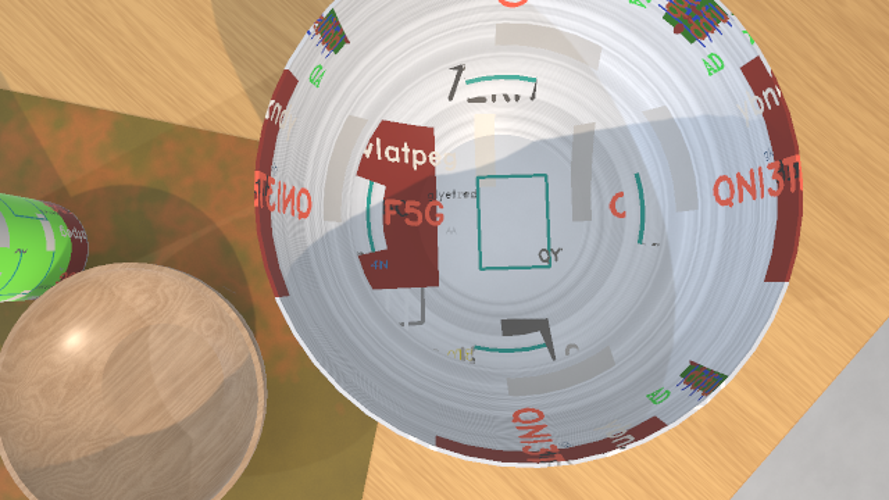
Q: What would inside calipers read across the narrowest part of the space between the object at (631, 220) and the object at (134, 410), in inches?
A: 2
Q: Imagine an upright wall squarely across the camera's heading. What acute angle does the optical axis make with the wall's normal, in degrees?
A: 88
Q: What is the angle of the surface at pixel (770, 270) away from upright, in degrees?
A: 2
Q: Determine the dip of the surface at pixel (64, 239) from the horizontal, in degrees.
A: 90
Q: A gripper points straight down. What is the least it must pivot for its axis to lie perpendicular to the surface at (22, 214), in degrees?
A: 90
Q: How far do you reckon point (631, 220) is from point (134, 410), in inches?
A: 11
